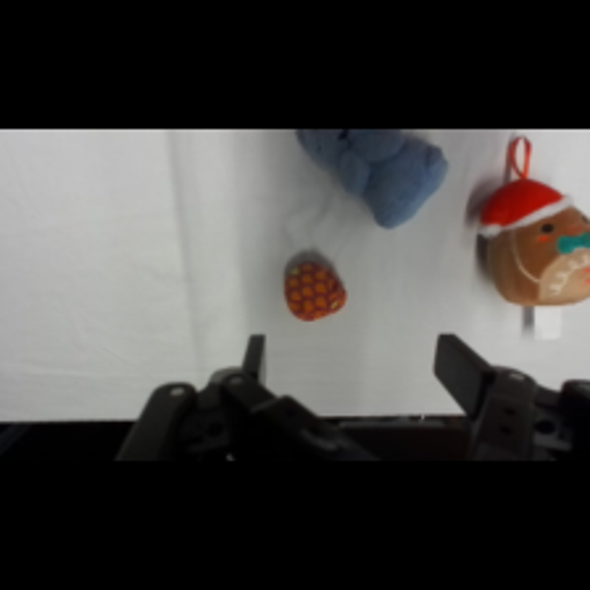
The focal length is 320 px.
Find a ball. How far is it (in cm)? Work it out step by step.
Position in the image: (314, 288)
Endpoints: (285, 292), (343, 292)
Apparent size = 343 - 285 = 58 px
Actual size ~ 6.3 cm
Depth = focal length * actual size / apparent size = 320 * 6.3 / 58 = 34.8 cm
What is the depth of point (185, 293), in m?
0.389
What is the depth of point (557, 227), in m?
0.283
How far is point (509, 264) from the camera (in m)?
0.301
